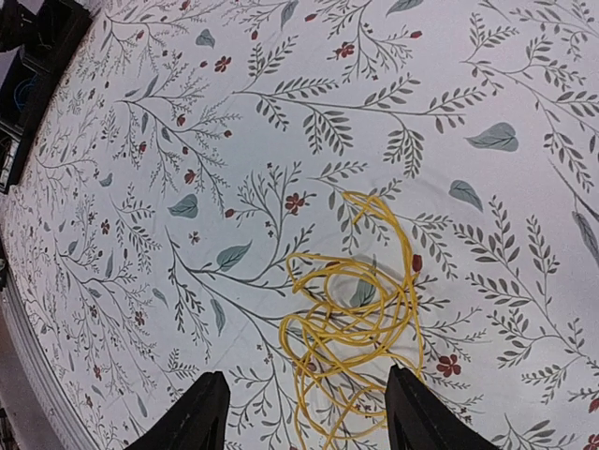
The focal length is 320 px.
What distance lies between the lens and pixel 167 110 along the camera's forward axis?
266 millimetres

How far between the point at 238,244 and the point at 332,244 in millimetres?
69

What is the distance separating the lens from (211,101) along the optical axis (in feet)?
0.799

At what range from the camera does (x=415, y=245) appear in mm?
173

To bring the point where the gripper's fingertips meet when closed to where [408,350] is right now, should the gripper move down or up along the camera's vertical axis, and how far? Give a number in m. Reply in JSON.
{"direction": "down", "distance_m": 0.021}

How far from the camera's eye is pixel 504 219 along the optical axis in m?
0.153

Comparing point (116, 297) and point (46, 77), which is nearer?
point (116, 297)

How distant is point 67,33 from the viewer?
0.359 meters

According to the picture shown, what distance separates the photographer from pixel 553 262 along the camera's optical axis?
0.139 m

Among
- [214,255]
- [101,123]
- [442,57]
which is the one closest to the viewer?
[442,57]

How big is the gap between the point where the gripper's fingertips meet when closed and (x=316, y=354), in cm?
10.0

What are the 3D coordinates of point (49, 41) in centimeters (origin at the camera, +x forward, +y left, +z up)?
(36.7, 43.3, 31.1)

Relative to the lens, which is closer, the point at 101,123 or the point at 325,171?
the point at 325,171

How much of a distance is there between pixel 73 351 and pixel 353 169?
39.5 centimetres

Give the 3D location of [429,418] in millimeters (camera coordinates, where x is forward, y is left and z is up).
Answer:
(62, -31, -47)

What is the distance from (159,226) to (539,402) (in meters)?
0.307

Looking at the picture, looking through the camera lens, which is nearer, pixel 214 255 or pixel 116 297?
pixel 214 255

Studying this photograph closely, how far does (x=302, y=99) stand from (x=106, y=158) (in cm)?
23.5

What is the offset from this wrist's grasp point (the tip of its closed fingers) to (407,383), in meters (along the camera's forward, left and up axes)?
(-0.013, -0.029, 0.006)

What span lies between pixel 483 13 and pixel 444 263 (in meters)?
0.172

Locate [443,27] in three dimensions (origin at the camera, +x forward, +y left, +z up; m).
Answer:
(0.173, -0.096, 0.131)

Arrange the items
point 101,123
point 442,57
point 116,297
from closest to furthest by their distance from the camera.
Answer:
1. point 442,57
2. point 116,297
3. point 101,123

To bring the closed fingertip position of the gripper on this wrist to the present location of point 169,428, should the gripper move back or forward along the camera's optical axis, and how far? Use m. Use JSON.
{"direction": "back", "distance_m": 0.033}

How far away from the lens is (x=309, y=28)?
0.700ft

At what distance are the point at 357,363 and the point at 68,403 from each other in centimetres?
43.4

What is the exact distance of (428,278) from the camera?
0.168 m

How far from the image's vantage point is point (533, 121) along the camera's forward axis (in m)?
0.148
